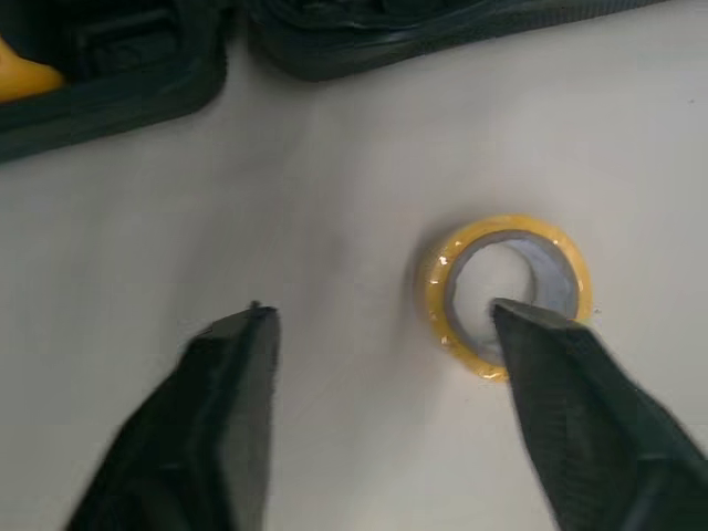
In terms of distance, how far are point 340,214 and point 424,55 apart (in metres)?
0.06

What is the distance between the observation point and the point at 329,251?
13.4 centimetres

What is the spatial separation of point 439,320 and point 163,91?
0.10m

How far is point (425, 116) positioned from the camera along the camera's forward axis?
0.14 metres

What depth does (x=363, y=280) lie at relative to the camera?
0.13 m

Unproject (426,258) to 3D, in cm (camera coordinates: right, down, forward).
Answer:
(2.2, -0.3, 13.4)

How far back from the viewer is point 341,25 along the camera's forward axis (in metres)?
0.11

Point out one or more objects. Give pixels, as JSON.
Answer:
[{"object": "yellow tape roll", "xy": [509, 294]}]

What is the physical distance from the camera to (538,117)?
0.449 ft

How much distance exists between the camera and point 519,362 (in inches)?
3.51

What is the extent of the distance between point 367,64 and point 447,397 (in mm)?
102

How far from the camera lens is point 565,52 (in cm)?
13.8

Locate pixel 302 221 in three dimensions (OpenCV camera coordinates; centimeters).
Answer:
(-1.6, -1.4, 13.4)

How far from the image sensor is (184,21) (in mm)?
109

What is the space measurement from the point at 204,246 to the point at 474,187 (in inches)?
3.33
